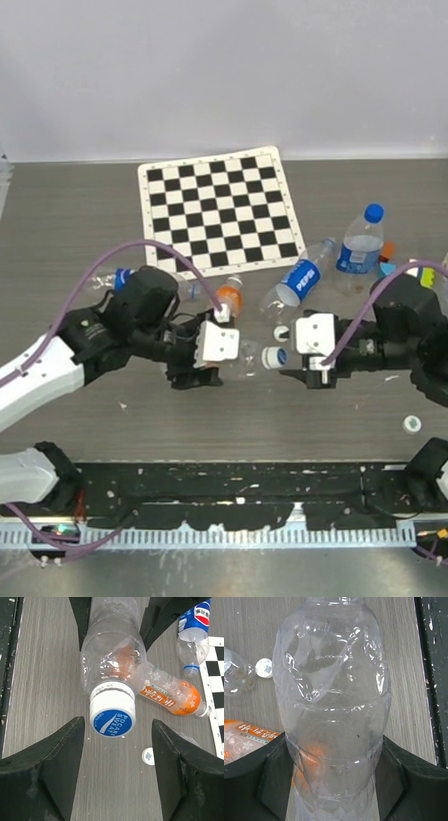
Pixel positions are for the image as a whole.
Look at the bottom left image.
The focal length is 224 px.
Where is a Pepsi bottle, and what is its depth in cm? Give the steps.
Pixel: (192, 630)
Edge pixels: (177, 637), (208, 638)
Apparent span = sqrt((208 - 177)^2 + (638 - 637)^2) = 31 px
Actual span: about 6.0 cm
Depth = focal length * actual span / apparent span = 224 * 6.0 / 31 = 43.4 cm
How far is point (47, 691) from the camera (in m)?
0.367
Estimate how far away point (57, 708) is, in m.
0.367
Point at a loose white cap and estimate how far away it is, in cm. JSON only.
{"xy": [148, 755], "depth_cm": 40.2}
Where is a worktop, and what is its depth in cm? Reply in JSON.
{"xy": [51, 651], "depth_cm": 38.4}
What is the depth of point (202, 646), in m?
0.441
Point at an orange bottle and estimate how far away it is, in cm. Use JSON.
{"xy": [169, 695], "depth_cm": 38.4}
